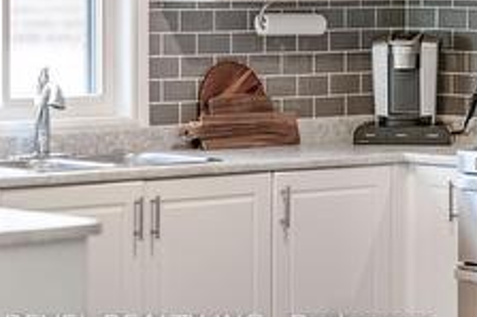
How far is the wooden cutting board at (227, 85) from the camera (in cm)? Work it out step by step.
Edges: (196, 105), (264, 85)
Actual span ≈ 26.3 cm
Span in the image = sqrt((264 - 196)^2 + (105 - 85)^2) = 71 px
Focal length ≈ 1920 px
Distance = focal length * actual span / span in the image = 1920 * 26.3 / 71 = 711.2 cm
